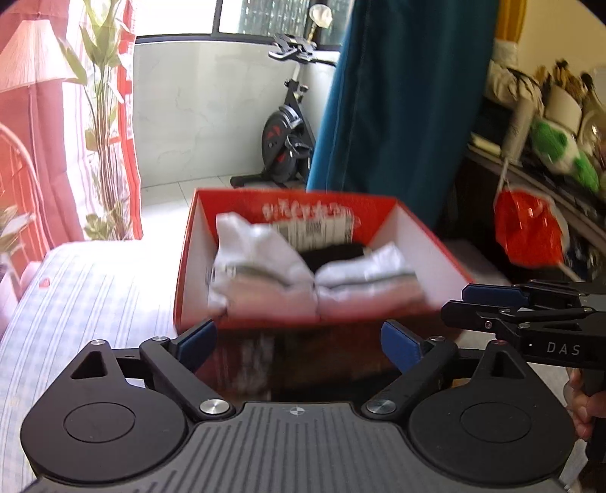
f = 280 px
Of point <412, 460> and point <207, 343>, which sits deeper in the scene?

point <207, 343>

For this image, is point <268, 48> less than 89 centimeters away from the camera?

no

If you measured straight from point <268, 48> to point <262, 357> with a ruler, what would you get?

roughly 202.2 centimeters

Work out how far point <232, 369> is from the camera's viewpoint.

roughly 22.1 centimeters

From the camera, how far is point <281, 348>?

roughly 21.4 centimeters

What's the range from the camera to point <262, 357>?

roughly 21.7 centimeters

